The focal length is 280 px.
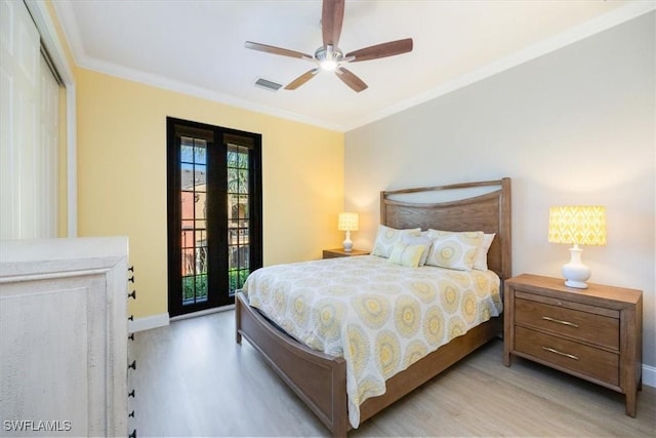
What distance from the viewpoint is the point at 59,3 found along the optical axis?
6.68 feet

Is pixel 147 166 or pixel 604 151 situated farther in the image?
pixel 147 166

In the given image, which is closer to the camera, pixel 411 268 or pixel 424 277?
pixel 424 277

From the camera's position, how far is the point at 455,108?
327cm

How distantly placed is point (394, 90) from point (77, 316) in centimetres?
364

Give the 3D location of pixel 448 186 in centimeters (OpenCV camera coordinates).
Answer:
(141, -38, 327)

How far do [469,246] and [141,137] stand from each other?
12.1 ft

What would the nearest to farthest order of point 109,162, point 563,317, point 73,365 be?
point 73,365 → point 563,317 → point 109,162

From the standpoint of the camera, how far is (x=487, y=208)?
293cm

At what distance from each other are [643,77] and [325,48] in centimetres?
239

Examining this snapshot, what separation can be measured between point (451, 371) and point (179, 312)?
3.01 metres

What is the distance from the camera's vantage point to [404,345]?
1744mm

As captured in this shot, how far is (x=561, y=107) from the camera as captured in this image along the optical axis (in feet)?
8.16

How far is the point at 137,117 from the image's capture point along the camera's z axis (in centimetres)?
309

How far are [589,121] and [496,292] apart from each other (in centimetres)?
165

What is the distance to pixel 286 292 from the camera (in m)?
2.06

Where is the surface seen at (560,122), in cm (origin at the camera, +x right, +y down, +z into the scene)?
(208, -86, 249)

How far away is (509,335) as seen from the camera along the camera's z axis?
2.31m

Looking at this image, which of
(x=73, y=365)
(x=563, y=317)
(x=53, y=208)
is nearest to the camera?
(x=73, y=365)

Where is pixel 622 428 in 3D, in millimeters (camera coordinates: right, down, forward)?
(1747, 1239, 1650)

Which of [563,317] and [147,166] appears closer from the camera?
[563,317]

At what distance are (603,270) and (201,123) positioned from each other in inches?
170

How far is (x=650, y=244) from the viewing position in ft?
6.72
